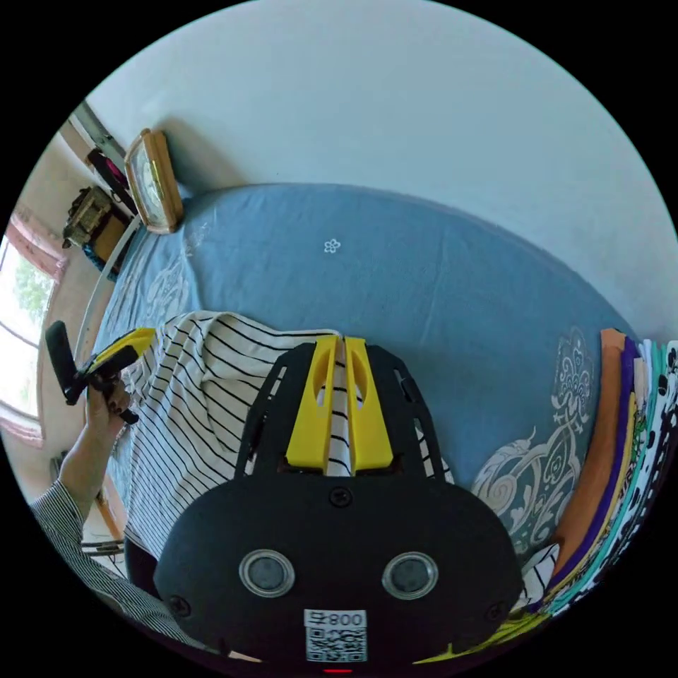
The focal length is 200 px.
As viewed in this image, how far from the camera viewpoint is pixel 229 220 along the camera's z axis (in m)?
0.446

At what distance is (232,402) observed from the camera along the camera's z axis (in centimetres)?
31.2

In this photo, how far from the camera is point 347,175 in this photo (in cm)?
37.2

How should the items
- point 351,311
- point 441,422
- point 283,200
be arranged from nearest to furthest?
point 441,422 → point 351,311 → point 283,200

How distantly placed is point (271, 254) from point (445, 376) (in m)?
0.391

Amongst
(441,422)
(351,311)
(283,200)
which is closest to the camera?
(441,422)

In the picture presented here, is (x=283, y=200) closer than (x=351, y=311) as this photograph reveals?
No

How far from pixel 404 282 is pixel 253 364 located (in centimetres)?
28.3

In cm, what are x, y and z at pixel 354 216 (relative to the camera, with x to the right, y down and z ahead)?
(2.3, -26.2, 35.3)

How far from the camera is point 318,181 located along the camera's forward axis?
16.16 inches

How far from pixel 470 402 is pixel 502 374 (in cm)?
6.9

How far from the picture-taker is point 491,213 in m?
0.292

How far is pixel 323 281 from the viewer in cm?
33.1

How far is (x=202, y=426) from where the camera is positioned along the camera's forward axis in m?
0.313

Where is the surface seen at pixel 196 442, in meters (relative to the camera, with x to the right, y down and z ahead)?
(-0.295, 0.193, 0.310)

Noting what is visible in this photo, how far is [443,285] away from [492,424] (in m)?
0.226

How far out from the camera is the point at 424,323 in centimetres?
28.2

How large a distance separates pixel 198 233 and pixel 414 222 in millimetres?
633

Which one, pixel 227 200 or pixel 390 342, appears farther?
pixel 227 200

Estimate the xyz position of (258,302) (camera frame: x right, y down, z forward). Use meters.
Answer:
(-0.160, -0.083, 0.351)

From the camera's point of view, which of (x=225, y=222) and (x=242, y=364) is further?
(x=225, y=222)

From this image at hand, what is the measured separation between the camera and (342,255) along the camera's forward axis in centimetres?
33.6

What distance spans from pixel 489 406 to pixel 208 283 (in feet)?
1.989
